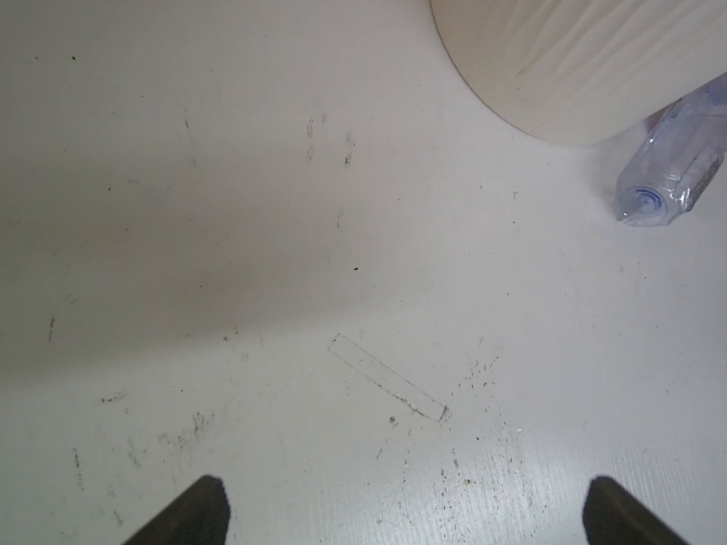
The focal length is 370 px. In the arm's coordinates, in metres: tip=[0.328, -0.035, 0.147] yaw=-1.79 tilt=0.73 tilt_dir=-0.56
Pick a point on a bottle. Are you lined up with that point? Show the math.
Bottle: pixel (666, 175)
Going straight down, the gripper lands at: (343, 427)
Offset right in the picture ≈ 0.215 m
Offset up in the picture ≈ 0.154 m
Picture right, in the arm's axes = (cos(yaw), sin(yaw)) = (cos(-1.79), sin(-1.79)) = (-0.217, -0.976)
Picture up, in the arm's axes = (-sin(yaw), cos(yaw)) = (0.976, -0.217)
Move = offset right × picture right + offset up × picture up = 0.215 × (-0.217, -0.976) + 0.154 × (0.976, -0.217) = (0.104, -0.243) m
Target = tip + move = (0.328, -0.035) + (0.104, -0.243) = (0.432, -0.278) m
Distance to move = √(0.104² + (-0.243)²) = 0.264 m
Lined up (within 0.02 m)? 0.264 ≥ 0.02, so no
